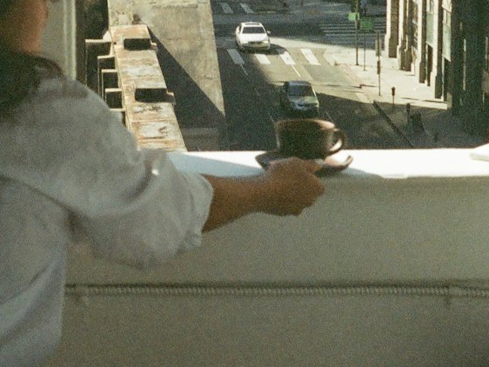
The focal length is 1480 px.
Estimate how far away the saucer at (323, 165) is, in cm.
235.2
